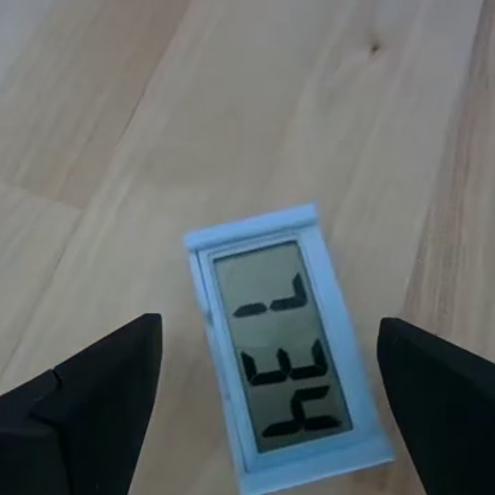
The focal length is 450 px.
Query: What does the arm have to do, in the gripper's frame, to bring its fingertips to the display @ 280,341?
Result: Right 0.3 centimetres, then down 0.1 centimetres, then back 0.2 centimetres.
